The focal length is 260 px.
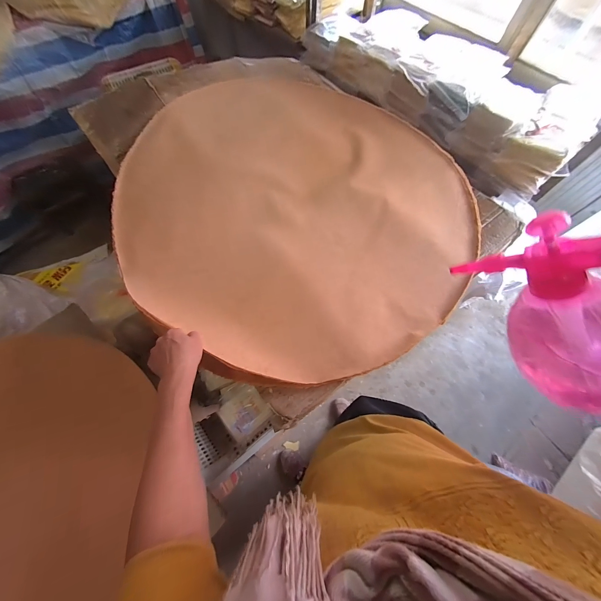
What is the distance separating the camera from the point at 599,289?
276mm

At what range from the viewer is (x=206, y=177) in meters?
0.631

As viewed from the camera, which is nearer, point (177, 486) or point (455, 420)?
point (177, 486)

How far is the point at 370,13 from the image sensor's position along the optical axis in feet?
4.103

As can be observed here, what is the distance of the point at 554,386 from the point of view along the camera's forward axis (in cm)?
32.0

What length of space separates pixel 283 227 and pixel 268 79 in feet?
1.650

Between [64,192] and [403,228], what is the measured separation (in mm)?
2079

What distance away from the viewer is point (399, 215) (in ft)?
2.035

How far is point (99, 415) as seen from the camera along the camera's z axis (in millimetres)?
771

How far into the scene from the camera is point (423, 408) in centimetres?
127.2

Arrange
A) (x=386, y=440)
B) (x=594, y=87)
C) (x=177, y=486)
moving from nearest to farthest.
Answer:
(x=177, y=486), (x=386, y=440), (x=594, y=87)

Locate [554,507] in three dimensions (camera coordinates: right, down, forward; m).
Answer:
(0.205, 0.167, 0.207)

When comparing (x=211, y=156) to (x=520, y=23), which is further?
(x=520, y=23)

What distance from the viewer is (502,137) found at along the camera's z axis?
819mm

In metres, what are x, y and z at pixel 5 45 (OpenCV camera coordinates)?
(-1.205, -1.044, 1.051)

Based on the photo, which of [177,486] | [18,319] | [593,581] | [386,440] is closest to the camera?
[593,581]

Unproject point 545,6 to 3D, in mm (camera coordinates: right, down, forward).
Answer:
(937, -1123, 983)

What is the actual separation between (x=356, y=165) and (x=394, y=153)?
0.114 metres

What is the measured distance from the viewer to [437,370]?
1.358 m

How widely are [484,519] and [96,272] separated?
4.027ft

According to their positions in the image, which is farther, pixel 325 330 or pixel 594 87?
pixel 594 87

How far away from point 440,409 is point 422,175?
3.685ft

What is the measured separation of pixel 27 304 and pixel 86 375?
39.1cm
